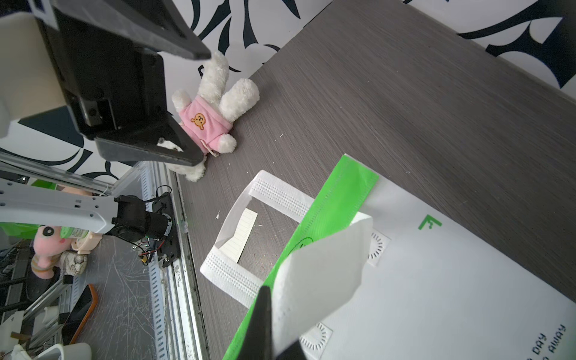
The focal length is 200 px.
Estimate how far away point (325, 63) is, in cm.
50.3
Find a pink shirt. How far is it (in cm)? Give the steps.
Pixel: (202, 124)
Edge pixels: (187, 106), (218, 140)
Apparent size = √((218 - 187)² + (140 - 106)²) = 46 px
Actual size ≈ 11.2 cm
Depth = focal length · actual size / apparent size = 200 · 11.2 / 46 = 48.7 cm
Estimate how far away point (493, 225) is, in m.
0.276
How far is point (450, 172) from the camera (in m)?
0.317
